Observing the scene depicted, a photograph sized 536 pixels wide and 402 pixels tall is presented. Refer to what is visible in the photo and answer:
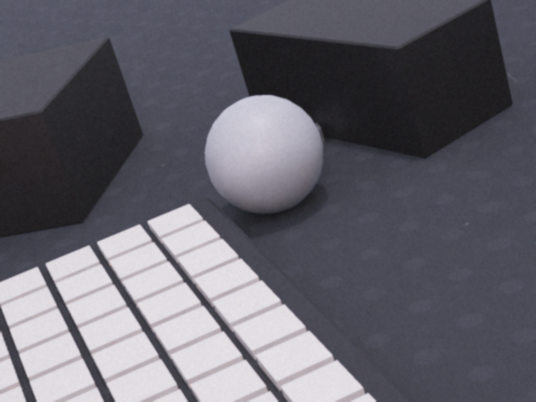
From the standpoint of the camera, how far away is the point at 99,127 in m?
0.508

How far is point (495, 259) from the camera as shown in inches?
14.24

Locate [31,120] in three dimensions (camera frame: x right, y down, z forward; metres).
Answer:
(-0.092, -0.031, 0.462)

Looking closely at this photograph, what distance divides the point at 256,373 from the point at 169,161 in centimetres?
21.4

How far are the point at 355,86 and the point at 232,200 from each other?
70 millimetres

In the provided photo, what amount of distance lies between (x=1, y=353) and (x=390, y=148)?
0.567 ft

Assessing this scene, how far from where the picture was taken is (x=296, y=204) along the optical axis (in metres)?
0.431

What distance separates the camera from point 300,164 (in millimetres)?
415

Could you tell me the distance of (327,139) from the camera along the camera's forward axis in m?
0.487

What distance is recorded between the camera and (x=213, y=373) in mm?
318

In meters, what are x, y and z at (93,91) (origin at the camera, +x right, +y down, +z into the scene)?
(-0.075, -0.047, 0.509)

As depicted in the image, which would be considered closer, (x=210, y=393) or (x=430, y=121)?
(x=210, y=393)

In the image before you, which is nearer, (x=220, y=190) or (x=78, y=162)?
(x=220, y=190)

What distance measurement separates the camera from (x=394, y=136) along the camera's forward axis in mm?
451

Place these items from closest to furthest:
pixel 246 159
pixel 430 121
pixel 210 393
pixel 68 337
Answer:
pixel 210 393
pixel 68 337
pixel 246 159
pixel 430 121

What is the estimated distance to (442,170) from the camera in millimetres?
429

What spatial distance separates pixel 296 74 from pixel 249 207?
0.083 m

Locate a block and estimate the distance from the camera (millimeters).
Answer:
[380,68], 438 millimeters
